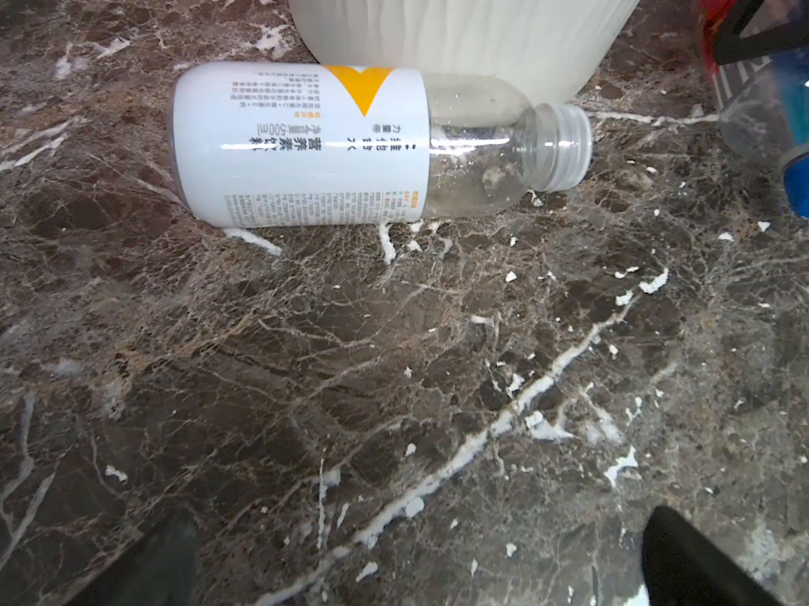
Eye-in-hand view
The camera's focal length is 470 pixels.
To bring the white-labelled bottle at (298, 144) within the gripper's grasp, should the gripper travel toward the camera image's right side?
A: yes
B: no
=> B
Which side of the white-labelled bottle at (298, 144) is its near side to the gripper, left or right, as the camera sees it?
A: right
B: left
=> A
